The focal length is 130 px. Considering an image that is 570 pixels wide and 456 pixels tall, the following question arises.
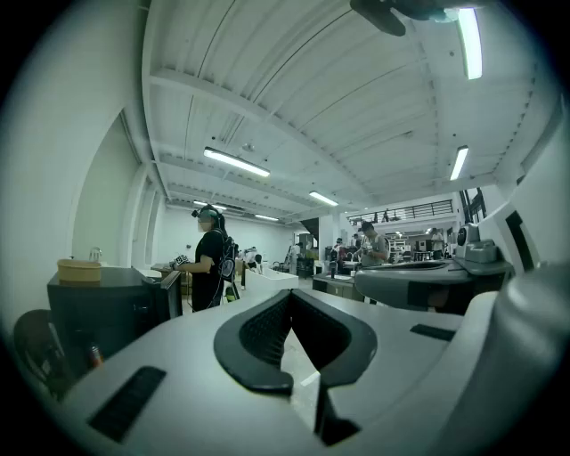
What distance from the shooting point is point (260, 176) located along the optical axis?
3.00m

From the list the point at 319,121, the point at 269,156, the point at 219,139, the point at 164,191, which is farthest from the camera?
the point at 164,191

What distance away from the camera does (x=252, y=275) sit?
3253 mm

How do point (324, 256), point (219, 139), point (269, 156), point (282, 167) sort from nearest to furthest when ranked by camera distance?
point (219, 139) < point (269, 156) < point (282, 167) < point (324, 256)

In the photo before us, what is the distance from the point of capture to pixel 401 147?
165.4cm

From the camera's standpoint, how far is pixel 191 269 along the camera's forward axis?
91.8 cm

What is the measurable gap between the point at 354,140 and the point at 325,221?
123.67 inches

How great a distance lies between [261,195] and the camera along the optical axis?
13.152 feet

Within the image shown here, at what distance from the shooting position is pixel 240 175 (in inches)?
115.75

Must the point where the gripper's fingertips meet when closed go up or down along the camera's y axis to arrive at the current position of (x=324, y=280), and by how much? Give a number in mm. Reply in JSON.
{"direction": "down", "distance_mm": 829}

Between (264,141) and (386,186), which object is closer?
(264,141)

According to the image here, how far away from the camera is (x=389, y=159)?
6.636 feet

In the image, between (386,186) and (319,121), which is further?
(386,186)

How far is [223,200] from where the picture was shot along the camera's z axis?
407.1 centimetres

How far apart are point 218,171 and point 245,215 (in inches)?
78.21

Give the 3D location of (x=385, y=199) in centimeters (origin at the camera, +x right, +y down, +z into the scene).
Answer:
(303.3, -83.5, 357.2)

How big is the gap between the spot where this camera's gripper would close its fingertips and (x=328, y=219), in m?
4.78

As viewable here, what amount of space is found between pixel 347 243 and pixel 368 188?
6.833ft

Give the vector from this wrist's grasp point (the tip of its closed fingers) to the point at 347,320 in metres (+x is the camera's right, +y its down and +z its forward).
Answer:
(0.025, -0.003, -0.050)

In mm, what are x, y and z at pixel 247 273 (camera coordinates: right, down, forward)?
(-1060, 1295, 3473)

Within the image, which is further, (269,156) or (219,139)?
(269,156)

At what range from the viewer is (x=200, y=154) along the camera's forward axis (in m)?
2.12

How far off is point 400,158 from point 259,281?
12.773ft

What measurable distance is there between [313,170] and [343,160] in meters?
0.64

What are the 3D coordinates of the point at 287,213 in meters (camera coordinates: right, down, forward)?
(0.035, -0.476, 4.938)

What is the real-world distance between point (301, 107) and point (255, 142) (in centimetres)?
91.3

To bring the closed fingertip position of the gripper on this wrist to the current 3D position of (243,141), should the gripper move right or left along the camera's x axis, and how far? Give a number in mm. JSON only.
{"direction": "left", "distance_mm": 687}
